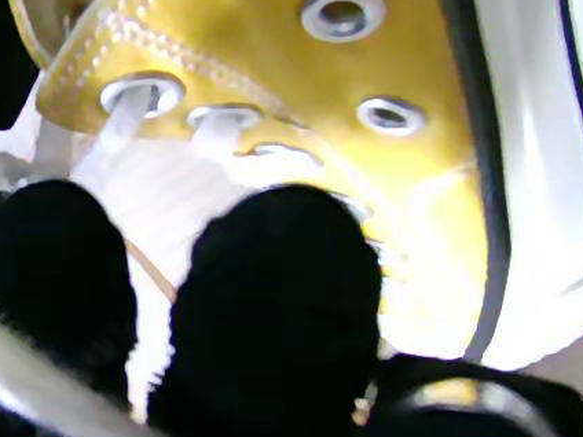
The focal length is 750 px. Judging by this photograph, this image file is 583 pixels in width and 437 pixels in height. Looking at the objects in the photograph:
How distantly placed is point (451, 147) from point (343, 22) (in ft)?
0.094

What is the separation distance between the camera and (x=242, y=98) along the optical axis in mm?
105

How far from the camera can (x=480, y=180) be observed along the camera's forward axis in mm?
124

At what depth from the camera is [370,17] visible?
0.322ft

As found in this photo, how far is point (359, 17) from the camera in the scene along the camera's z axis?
9.8cm

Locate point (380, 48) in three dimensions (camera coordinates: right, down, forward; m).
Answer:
(0.010, -0.021, 0.102)

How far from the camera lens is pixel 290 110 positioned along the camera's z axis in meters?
0.108

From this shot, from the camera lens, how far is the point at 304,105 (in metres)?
0.108

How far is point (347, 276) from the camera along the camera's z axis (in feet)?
0.270

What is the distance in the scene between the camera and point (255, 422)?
0.073 metres

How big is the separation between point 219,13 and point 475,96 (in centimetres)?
3.7

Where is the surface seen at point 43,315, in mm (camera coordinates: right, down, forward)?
(-25, 10, 74)

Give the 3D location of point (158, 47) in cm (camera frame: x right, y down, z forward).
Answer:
(-1.6, -2.2, 9.5)

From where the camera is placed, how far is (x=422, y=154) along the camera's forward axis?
119mm
